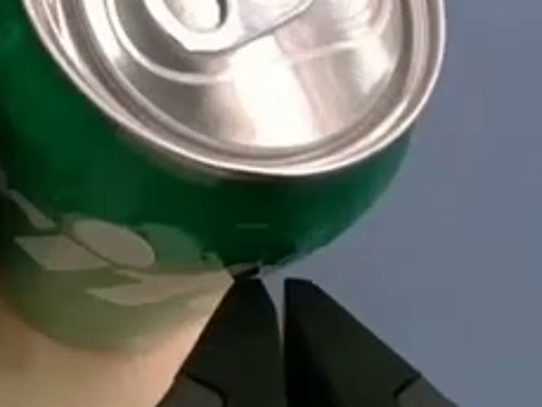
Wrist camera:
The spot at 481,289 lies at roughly 12.0in from the camera.
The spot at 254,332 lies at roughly 3.4in from the camera.
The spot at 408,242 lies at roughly 11.7in from the camera.
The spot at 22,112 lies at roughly 3.6in from the camera.
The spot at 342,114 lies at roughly 3.7in from the camera.
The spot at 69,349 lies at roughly 7.5in from the camera.
